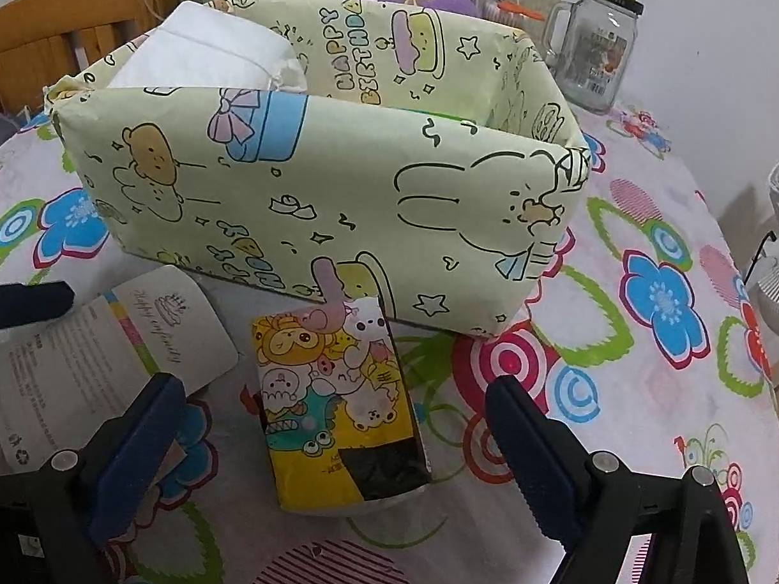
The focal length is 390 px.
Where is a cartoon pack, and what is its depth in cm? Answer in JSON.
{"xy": [340, 401], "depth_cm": 12.4}
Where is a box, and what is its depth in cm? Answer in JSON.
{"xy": [325, 197], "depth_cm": 12.0}
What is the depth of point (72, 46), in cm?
58.7
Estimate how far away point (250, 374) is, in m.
0.155
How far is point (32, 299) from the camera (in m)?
0.128
